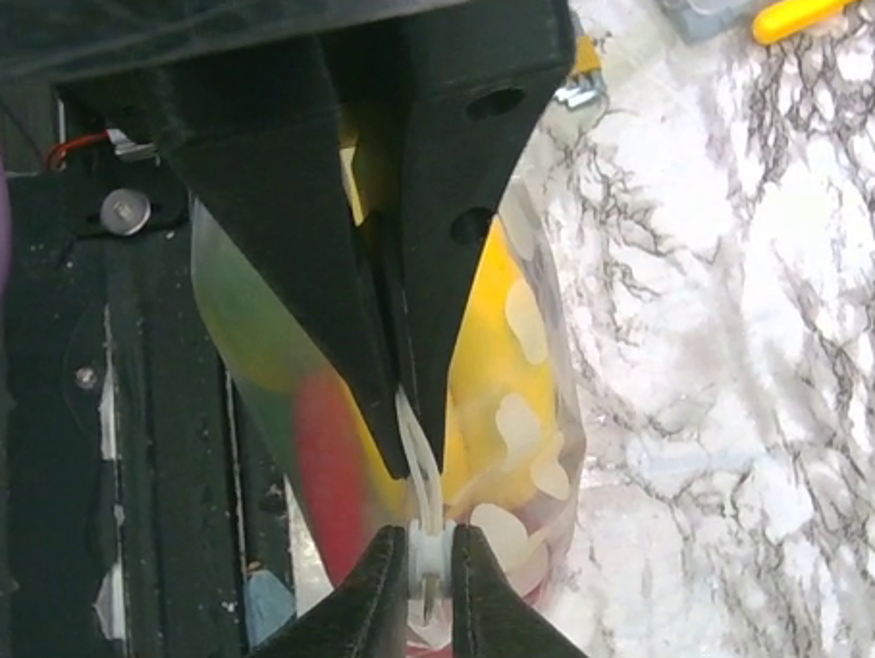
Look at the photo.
Q1. the yellow marker located at (789, 24) less than 64 cm from the end effector fingertips
A1. Yes.

